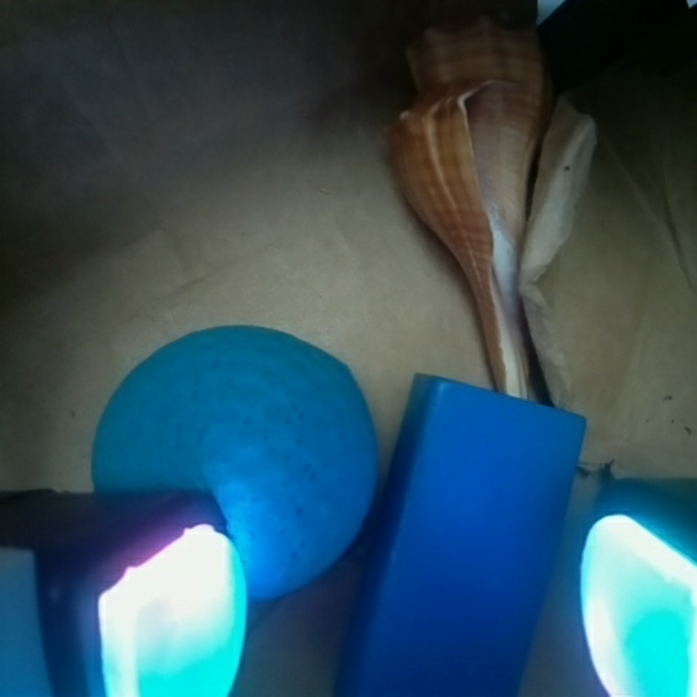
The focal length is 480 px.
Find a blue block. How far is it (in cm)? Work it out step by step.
Location: (485, 461)
Edge pixels: (376, 533), (549, 575)
Apparent size = √((549 − 376)² + (575 − 533)²) = 178 px
Physical size ≈ 3.0 cm
Depth = focal length × physical size ÷ apparent size = 480 × 3.0 ÷ 178 = 8.1 cm
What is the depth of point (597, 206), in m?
0.104
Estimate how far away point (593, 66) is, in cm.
9.9
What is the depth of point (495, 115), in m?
0.080
